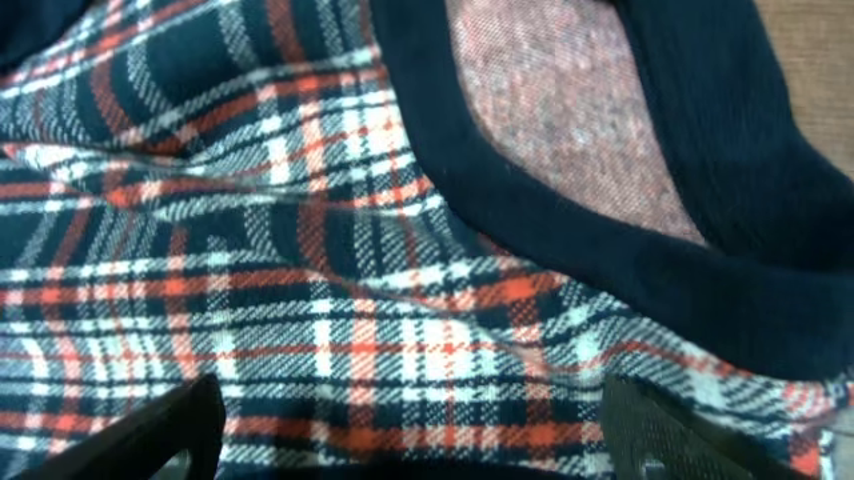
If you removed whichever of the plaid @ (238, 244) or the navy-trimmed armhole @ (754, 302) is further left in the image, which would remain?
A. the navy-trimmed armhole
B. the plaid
A.
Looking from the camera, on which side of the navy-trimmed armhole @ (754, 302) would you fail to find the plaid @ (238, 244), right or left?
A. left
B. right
B.
